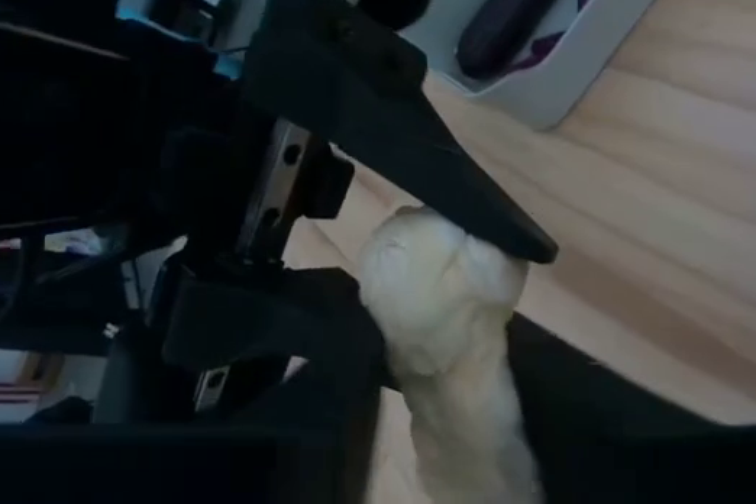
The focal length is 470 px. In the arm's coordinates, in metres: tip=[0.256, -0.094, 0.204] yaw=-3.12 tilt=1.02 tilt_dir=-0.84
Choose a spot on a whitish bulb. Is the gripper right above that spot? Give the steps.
Whitish bulb: pixel (442, 284)
Going straight down, the gripper lands at: (710, 374)
Offset right in the picture ≈ 0.008 m (measured parallel to the ground, though from here the point appears left of the landing spot)
Offset up in the picture ≈ 0.007 m
Picture right, in the arm's axes = (cos(yaw), sin(yaw)) = (cos(-3.12), sin(-3.12)) = (-1.000, -0.022)
Picture up, in the arm's axes = (-sin(yaw), cos(yaw)) = (0.022, -1.000)
Move = offset right * picture right + offset up * picture up = 0.008 * (-1.000, -0.022) + 0.007 * (0.022, -1.000) = (-0.008, -0.007) m
Goal = tip + move = (0.256, -0.094) + (-0.008, -0.007) = (0.248, -0.101) m
Distance to move = sqrt((-0.008)^2 + (-0.007)^2) = 0.011 m
Lined up (within 0.02 m)? 0.011 < 0.02, so yes
